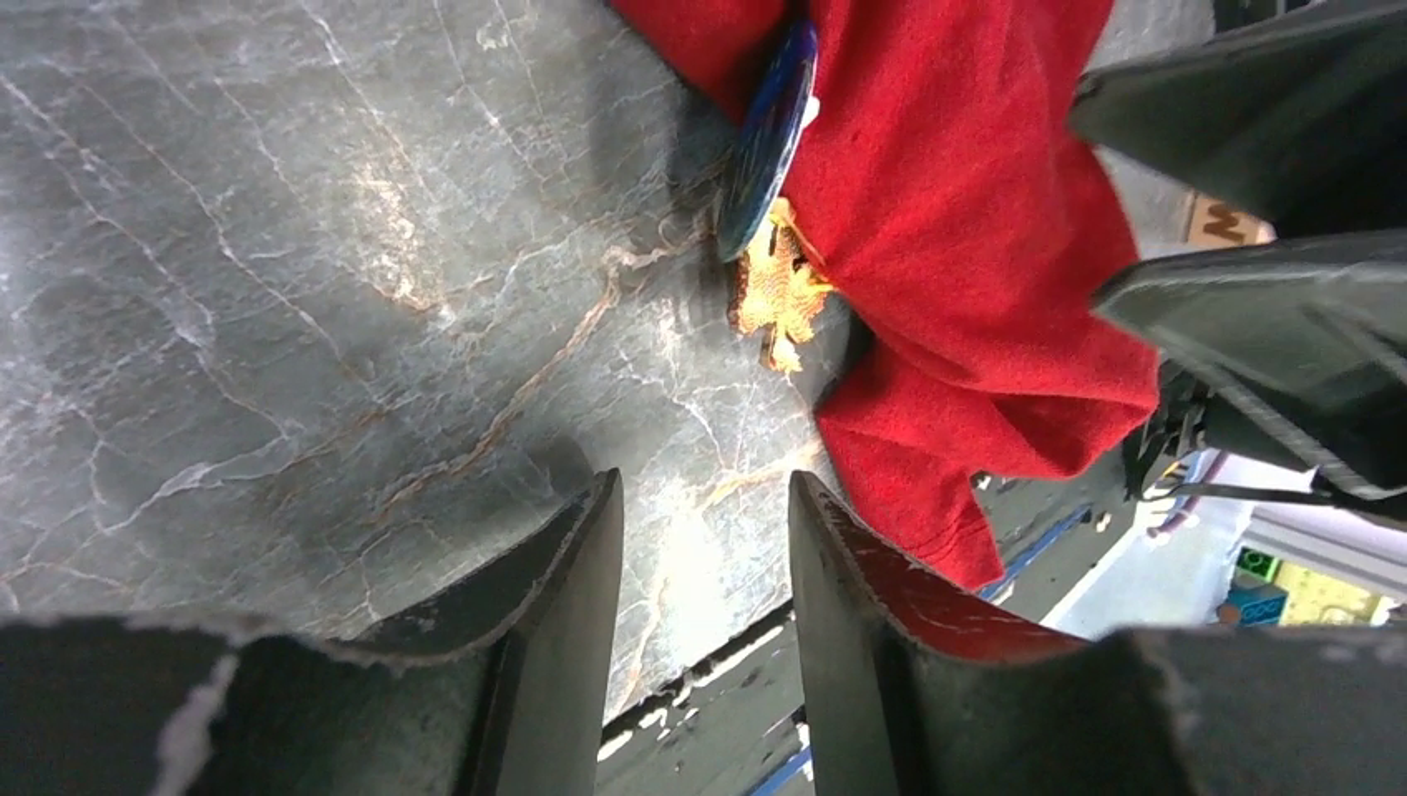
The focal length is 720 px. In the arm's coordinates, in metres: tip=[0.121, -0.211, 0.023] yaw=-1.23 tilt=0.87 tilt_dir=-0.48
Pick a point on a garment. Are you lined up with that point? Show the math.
Garment: pixel (979, 216)
Going straight down, the gripper lands at: (656, 464)
Error right in the image ≈ 0.060 m
Error up in the image ≈ 0.054 m
Image right, in the arm's axes = (cos(yaw), sin(yaw)) = (cos(-1.23), sin(-1.23)) = (0.334, -0.942)
Image up, in the arm's axes = (-sin(yaw), cos(yaw)) = (0.942, 0.334)
Move = error right × image right + error up × image up = 0.060 × (0.334, -0.942) + 0.054 × (0.942, 0.334) = (0.071, -0.038) m
Target = tip + move = (0.121, -0.211) + (0.071, -0.038) = (0.192, -0.249) m
Length of the move = √(0.071² + (-0.038)²) = 0.081 m
Lined up (within 0.02 m)? 0.081 ≥ 0.02, so no
